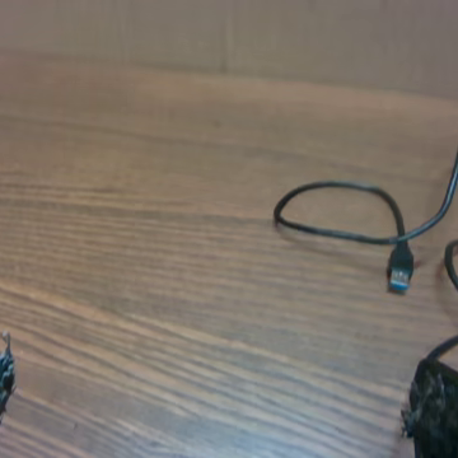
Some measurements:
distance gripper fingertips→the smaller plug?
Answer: Distance from the fingertips to the smaller plug: 0.249 m.
